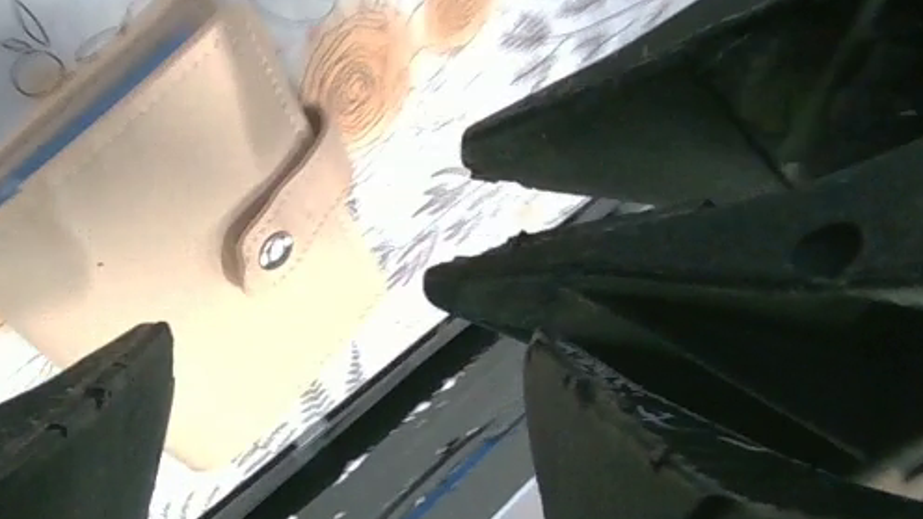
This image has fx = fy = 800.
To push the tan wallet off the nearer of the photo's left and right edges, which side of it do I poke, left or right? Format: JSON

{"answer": "right"}

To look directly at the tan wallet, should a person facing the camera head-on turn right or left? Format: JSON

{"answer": "right"}

